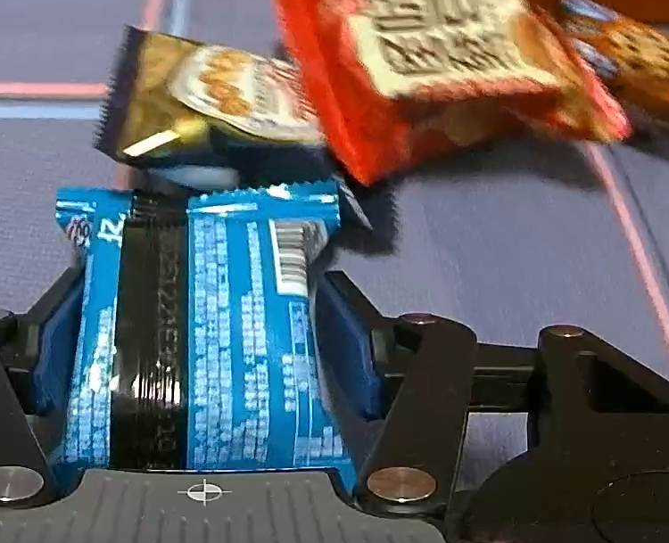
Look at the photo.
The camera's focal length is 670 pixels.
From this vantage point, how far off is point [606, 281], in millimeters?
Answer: 197 mm
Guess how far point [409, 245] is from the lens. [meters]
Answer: 0.194 m
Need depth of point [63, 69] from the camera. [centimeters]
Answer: 21.2 cm
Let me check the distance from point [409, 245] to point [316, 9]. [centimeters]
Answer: 7.9 cm
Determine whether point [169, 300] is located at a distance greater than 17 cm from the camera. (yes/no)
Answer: No
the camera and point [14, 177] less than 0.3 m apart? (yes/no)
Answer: Yes
